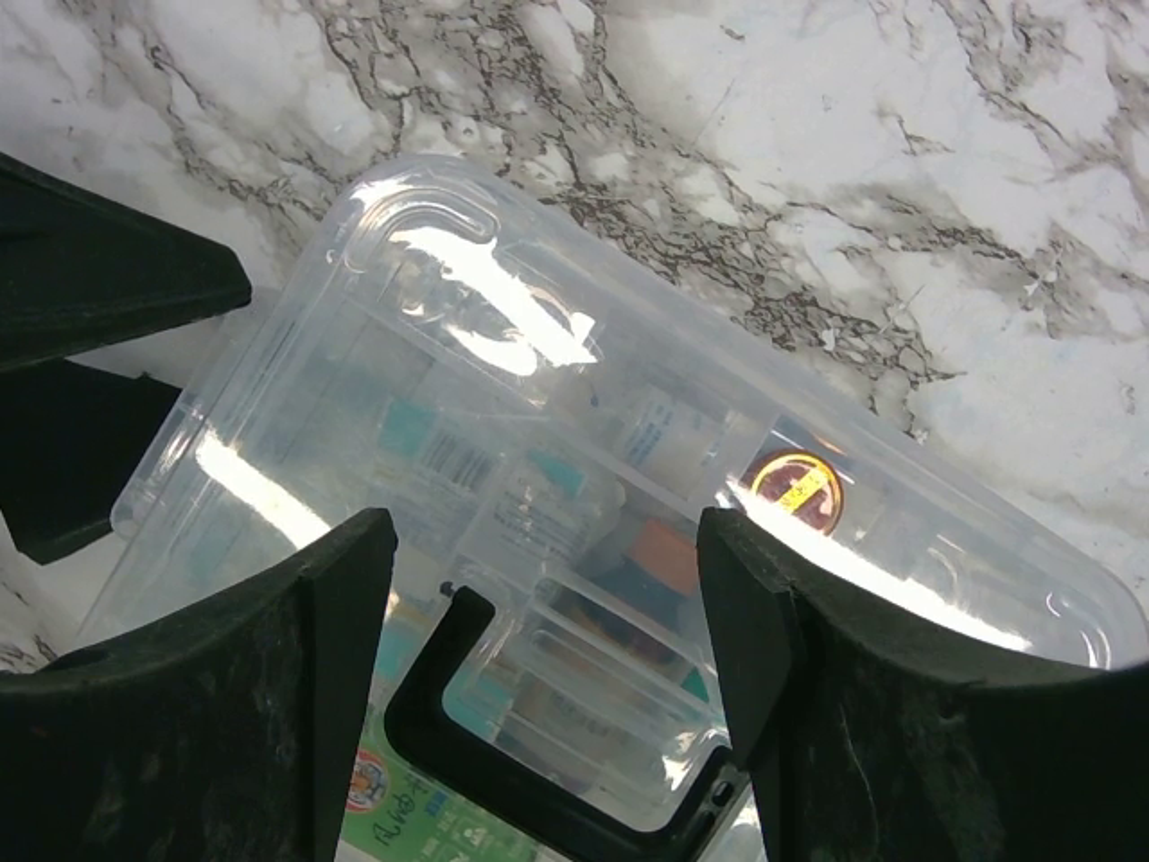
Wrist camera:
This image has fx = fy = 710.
How far from the camera would you say the black U-shaped handle is? [inches] No need to be exact.

The black U-shaped handle sits about 6 inches away.

What is the longest dimension of the round orange-gold sticker? [inches] No need to be exact.

About 1 inch.

The round orange-gold sticker is how far from the camera? [inches] No need to be exact.

Roughly 6 inches.

